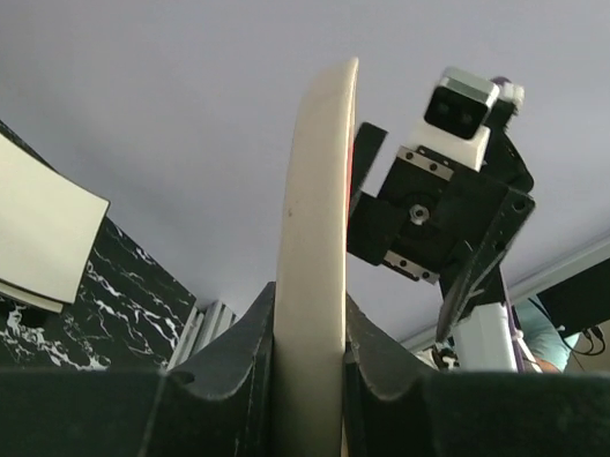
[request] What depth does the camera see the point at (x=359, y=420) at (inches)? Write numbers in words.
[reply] three inches
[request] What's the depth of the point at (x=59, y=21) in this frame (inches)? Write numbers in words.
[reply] twenty-five inches
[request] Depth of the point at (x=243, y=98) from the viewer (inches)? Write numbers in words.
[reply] twenty-seven inches
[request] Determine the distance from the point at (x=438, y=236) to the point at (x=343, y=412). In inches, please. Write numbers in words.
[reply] eleven inches
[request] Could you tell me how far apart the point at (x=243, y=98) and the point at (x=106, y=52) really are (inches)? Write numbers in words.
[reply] eight inches
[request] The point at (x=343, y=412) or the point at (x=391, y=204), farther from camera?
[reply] the point at (x=391, y=204)
